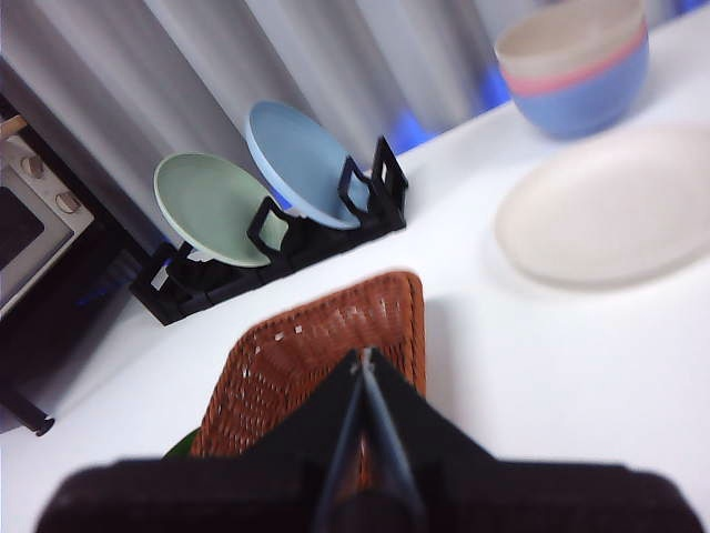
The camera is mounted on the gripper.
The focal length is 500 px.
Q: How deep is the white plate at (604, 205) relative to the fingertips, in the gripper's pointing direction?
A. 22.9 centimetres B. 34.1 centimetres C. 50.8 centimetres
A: B.
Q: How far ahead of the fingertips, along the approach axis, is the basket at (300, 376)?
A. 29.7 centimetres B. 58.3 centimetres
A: A.
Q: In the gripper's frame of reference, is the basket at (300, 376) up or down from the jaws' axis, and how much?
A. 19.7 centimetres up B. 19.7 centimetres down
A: B.
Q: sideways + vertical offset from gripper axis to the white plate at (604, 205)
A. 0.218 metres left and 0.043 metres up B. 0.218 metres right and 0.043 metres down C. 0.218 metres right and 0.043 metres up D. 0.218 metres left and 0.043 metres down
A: B.
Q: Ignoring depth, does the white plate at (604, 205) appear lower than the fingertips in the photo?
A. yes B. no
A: B.
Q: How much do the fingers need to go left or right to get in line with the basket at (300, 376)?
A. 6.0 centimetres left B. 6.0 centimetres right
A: A.
